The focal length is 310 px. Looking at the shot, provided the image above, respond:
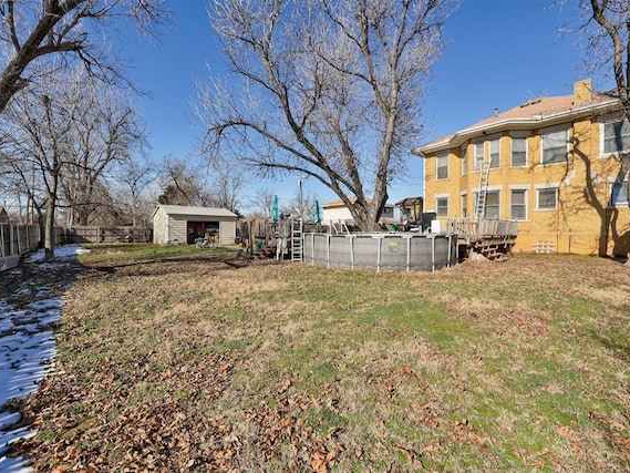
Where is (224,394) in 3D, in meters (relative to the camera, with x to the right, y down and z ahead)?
(-0.97, 1.69, 3.35)

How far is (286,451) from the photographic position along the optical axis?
2521mm

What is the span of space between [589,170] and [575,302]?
456 inches

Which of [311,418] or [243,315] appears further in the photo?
[243,315]

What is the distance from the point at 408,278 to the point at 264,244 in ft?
30.4

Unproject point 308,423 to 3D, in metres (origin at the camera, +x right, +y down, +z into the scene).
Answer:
(-0.06, 1.71, 2.84)

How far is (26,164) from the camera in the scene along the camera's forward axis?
577 inches

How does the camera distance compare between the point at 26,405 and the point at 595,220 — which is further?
the point at 595,220

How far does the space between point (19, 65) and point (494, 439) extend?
11.2m

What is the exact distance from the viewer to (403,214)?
1183 inches

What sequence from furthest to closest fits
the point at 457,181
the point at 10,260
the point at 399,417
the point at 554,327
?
the point at 457,181
the point at 10,260
the point at 554,327
the point at 399,417

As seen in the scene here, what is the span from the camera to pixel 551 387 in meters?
3.33

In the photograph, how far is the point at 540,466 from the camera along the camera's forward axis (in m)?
2.30

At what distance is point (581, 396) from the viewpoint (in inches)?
124

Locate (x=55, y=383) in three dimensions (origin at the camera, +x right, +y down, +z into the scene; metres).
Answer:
(-2.98, 1.70, 3.66)

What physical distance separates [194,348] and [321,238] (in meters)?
8.74

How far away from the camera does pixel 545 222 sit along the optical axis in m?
15.6

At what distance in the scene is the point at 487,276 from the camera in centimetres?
961

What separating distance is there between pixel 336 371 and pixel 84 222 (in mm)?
37947

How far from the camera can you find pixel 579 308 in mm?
6127

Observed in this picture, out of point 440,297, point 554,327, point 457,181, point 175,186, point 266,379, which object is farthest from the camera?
point 175,186

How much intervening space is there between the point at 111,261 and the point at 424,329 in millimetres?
15592
